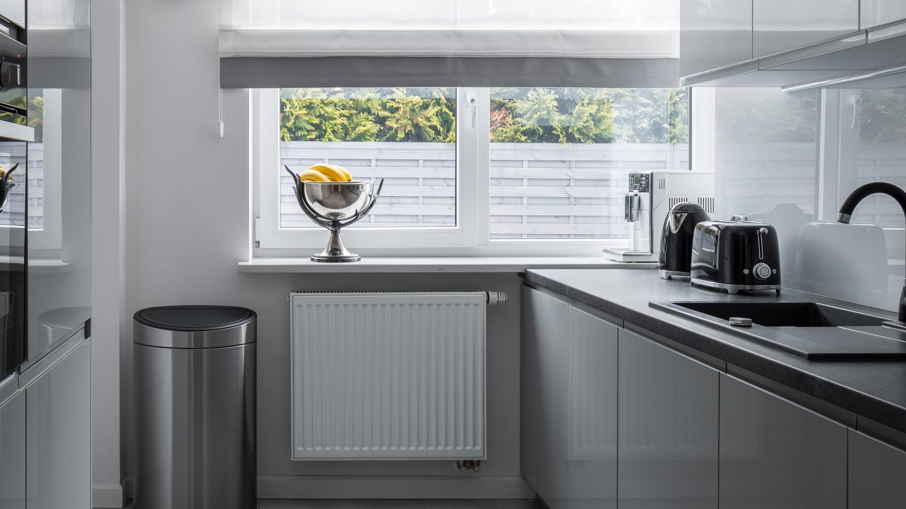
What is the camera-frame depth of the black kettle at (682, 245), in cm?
304.3
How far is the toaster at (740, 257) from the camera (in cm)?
265.0
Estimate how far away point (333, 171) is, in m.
3.506
